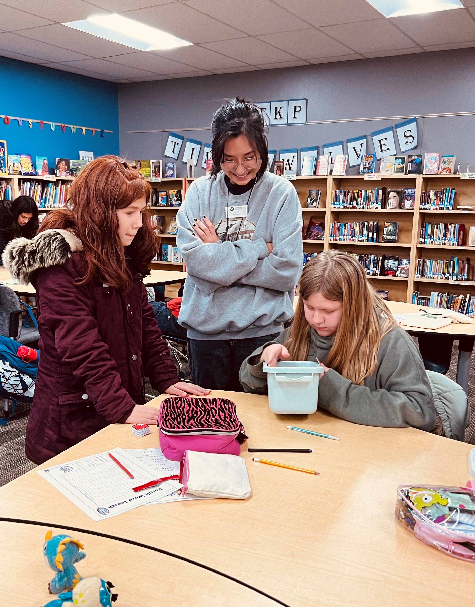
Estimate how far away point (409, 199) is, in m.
5.719
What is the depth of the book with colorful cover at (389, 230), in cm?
593.4
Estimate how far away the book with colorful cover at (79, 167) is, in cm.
704.7
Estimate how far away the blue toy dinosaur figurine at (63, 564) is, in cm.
77.9
